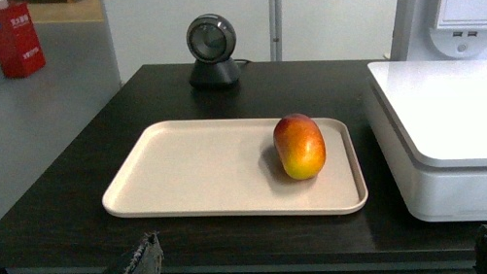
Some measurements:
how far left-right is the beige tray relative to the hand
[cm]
13.1 left
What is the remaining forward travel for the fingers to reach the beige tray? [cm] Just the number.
35.6
